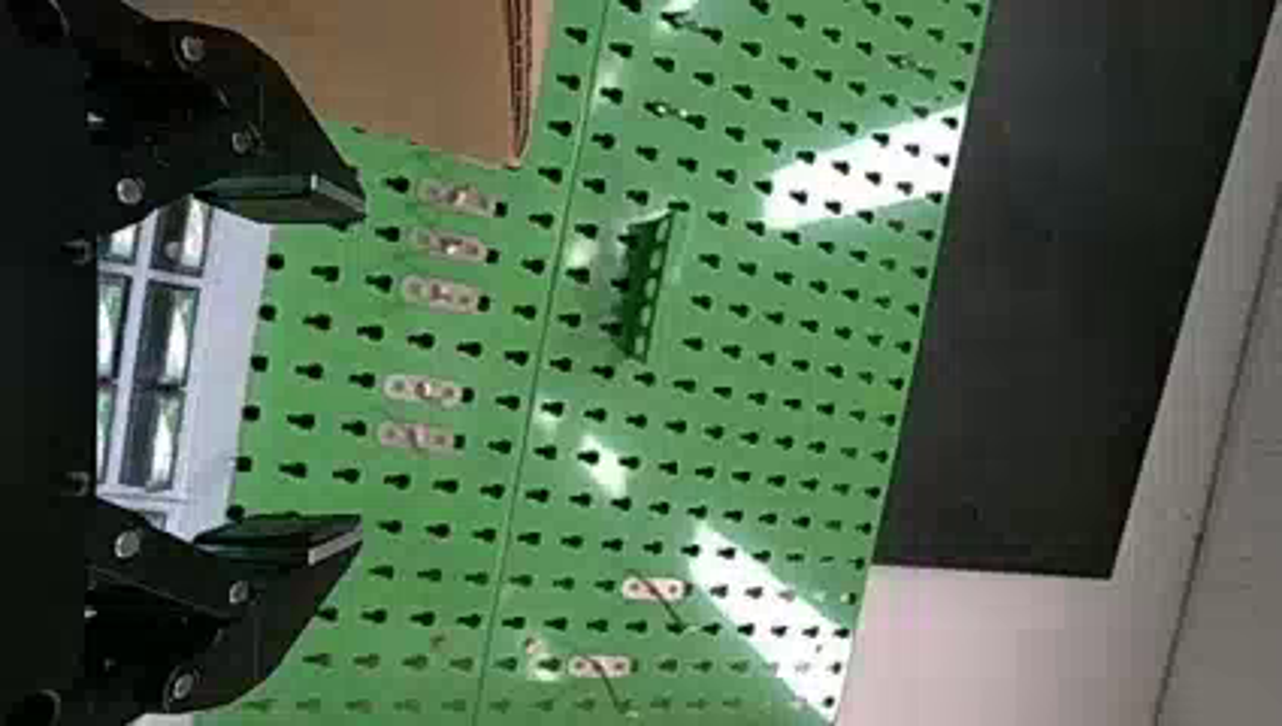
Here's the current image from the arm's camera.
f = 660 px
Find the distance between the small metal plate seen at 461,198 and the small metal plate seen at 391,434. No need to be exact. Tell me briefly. Somewhere around 25 cm.
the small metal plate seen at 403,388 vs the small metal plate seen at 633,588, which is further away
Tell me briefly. The small metal plate seen at 633,588, by depth.
